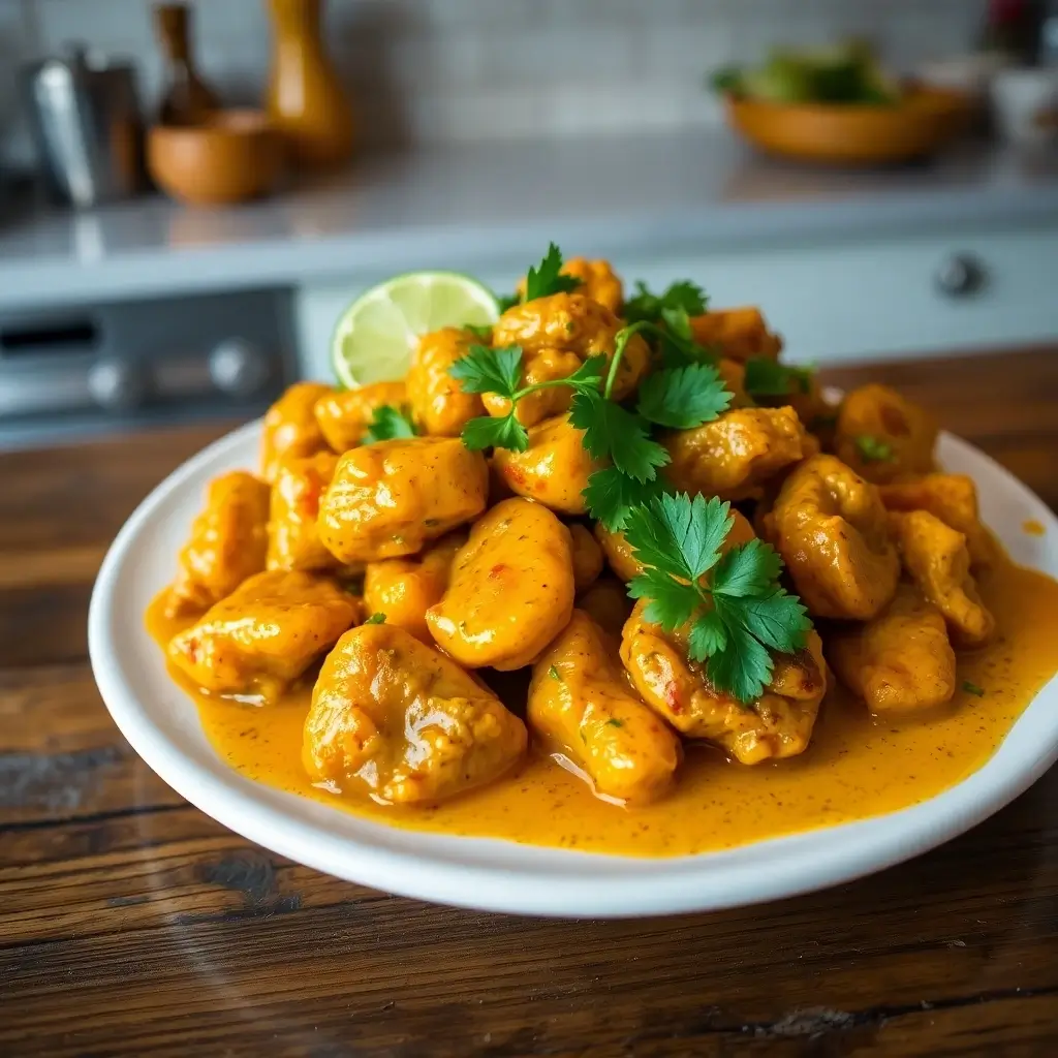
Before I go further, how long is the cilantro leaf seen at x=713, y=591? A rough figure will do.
about 2 inches
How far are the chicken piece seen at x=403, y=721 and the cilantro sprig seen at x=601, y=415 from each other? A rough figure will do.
about 4 inches
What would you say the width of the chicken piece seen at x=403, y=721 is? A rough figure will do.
about 2 inches
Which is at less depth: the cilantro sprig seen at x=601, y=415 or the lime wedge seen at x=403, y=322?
the cilantro sprig
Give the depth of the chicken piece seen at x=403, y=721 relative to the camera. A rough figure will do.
about 16 inches
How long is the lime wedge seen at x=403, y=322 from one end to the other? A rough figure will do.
about 2 inches
